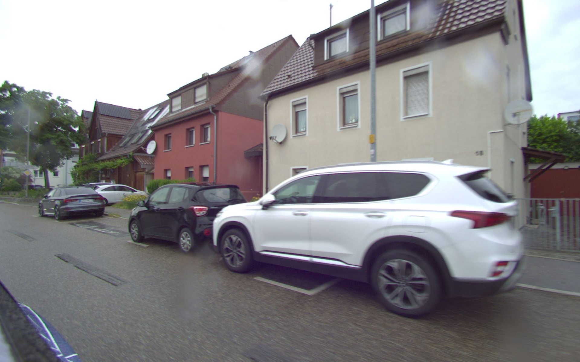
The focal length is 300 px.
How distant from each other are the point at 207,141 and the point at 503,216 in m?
16.7

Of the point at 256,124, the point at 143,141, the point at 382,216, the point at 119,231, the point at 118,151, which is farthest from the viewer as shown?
the point at 118,151

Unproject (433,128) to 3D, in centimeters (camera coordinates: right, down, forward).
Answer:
(432, -146, 881)

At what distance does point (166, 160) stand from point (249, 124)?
6711mm

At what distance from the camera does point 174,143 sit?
65.1ft

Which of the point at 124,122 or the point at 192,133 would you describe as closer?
the point at 192,133

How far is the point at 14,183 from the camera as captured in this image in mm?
45832

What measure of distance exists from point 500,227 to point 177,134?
19.3 m

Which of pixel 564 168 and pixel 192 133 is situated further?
pixel 192 133

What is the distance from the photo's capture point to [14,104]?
26.4 meters

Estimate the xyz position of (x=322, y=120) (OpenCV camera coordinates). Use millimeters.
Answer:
(1406, -2231, 11535)

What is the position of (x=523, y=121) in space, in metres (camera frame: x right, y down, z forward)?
(5.93, -1.42, 7.49)

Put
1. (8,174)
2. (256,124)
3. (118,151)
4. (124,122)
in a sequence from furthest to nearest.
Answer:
(8,174)
(124,122)
(118,151)
(256,124)

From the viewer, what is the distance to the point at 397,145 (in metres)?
9.53

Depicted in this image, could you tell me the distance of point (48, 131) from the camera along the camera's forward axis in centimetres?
2885

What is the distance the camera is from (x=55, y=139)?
27.5 meters

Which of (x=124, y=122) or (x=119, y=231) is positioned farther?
(x=124, y=122)

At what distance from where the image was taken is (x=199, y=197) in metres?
6.24

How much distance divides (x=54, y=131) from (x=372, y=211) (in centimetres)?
3893

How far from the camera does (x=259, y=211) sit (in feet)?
15.2

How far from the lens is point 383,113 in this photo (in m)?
9.88

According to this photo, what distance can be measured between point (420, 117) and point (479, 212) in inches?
270

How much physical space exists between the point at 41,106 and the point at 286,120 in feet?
83.9
